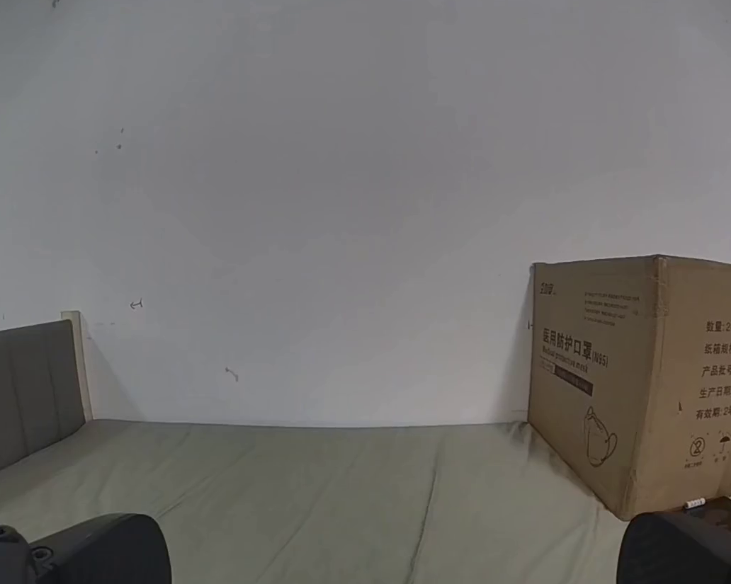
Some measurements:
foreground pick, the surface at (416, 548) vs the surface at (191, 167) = the surface at (416, 548)
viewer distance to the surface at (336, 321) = 117.4cm
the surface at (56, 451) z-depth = 87.4cm
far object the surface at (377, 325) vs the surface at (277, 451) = the surface at (377, 325)
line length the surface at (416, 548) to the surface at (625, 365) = 50.4cm
